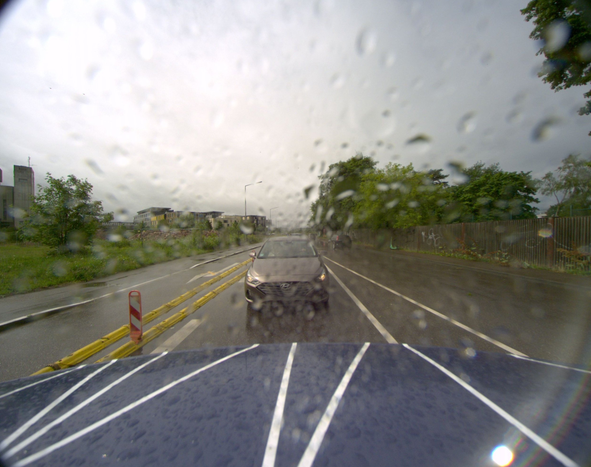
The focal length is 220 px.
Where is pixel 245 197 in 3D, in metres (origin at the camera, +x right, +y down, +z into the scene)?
(-6.94, -5.07, 30.25)

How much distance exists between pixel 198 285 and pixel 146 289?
1.54 m

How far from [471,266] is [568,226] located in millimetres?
3604

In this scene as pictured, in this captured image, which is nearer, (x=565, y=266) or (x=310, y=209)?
(x=565, y=266)

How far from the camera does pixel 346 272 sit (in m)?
9.02

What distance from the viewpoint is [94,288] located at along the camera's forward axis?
7.67 m

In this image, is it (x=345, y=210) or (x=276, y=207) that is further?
(x=276, y=207)

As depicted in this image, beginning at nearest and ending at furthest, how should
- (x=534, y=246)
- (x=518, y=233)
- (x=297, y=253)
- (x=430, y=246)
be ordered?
1. (x=297, y=253)
2. (x=534, y=246)
3. (x=518, y=233)
4. (x=430, y=246)

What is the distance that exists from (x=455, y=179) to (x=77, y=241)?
7547cm

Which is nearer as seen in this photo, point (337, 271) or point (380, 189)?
point (337, 271)

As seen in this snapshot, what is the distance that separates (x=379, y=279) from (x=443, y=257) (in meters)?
8.62

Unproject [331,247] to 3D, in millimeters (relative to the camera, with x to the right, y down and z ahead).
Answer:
(3905, 1546, 23181)

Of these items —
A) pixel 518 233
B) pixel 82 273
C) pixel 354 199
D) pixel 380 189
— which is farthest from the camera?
pixel 354 199

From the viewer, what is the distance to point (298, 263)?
5.14m

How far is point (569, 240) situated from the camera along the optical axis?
26.2 feet

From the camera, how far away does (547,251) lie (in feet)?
28.3

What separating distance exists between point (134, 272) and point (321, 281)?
911cm

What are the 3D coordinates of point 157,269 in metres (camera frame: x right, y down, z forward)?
(-6.54, 1.73, 10.21)

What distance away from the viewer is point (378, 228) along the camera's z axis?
22599mm

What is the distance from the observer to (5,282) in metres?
6.96

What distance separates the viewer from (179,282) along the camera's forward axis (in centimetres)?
776

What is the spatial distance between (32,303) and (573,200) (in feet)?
270

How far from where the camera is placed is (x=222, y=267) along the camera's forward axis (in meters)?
11.0
